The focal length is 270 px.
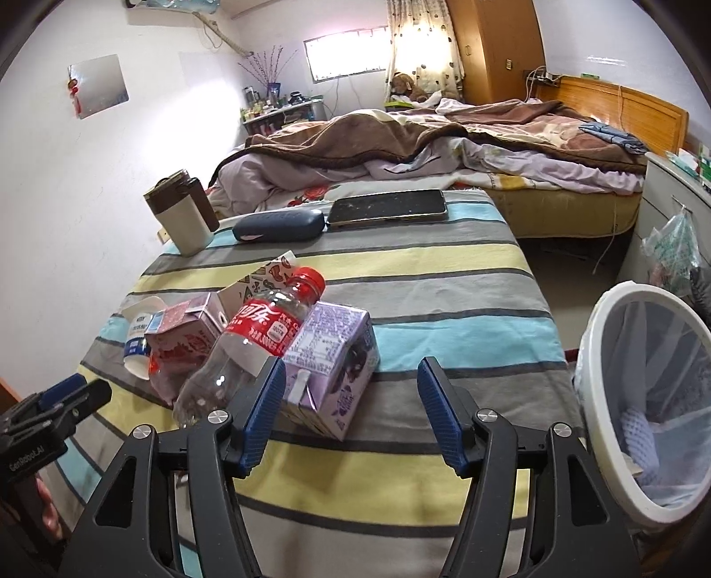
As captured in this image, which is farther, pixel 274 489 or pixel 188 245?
pixel 188 245

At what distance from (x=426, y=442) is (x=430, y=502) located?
0.038m

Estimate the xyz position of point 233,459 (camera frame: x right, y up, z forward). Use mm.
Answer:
(-33, -47, 63)

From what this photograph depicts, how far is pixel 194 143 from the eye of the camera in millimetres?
1544

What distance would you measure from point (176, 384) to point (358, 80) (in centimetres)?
290.5

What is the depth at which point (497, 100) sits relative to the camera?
1432mm

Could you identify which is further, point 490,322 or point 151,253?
point 151,253

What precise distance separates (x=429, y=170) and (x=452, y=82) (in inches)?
86.12

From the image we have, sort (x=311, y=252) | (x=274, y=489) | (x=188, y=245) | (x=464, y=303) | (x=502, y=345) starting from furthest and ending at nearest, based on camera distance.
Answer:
(x=188, y=245), (x=311, y=252), (x=464, y=303), (x=502, y=345), (x=274, y=489)

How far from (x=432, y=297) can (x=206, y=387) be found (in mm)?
184

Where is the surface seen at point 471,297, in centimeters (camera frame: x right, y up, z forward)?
(10.2, -0.2, 21.0)

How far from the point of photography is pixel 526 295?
19.9 cm

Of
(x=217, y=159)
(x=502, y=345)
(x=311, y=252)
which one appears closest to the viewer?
(x=502, y=345)

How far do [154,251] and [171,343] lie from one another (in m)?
1.479

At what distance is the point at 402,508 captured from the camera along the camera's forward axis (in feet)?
0.371

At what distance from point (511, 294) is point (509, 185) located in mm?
608

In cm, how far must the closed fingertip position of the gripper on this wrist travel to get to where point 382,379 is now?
5.8

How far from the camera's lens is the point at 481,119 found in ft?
3.743

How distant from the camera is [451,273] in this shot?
239 mm

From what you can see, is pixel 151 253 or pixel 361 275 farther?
pixel 151 253

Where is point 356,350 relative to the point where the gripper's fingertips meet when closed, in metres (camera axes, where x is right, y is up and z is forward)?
(0.004, 0.005, 0.026)

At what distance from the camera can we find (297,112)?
7.001ft

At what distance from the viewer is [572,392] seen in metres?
0.129

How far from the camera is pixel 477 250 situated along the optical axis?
25.5 centimetres

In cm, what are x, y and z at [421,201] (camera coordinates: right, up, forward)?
(9.9, 12.6, 34.3)

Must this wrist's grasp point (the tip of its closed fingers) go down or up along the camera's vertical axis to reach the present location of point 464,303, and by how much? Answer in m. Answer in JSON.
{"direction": "up", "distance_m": 0.030}

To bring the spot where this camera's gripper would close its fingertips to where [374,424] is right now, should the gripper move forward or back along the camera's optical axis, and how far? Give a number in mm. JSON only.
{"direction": "forward", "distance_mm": 27}
